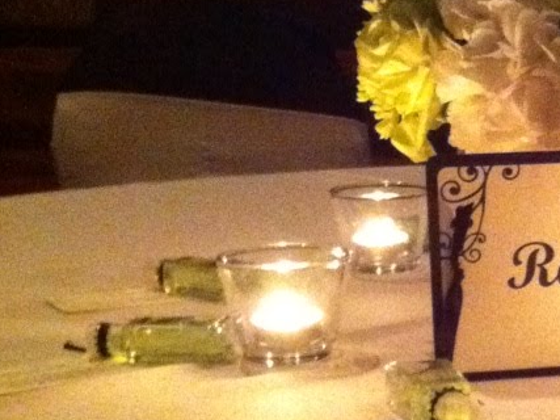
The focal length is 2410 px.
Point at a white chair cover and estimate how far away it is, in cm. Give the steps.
Location: (193, 137)
Edge pixels: (54, 137), (370, 143)
Size in the image = sqrt((370 - 54)^2 + (143 - 137)^2) = 316 px
True size: about 29.7 cm
Depth = focal length * true size / size in the image = 2410 * 29.7 / 316 = 226.5 cm
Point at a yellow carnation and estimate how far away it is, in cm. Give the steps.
Location: (400, 83)
Edge pixels: (383, 15), (419, 160)
Size in the image = sqrt((419 - 383)^2 + (160 - 15)^2) = 149 px
True size: about 7.5 cm
Depth = focal length * true size / size in the image = 2410 * 7.5 / 149 = 121.3 cm
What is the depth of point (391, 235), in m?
1.350
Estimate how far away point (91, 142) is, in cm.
225.0
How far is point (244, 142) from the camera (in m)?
2.270
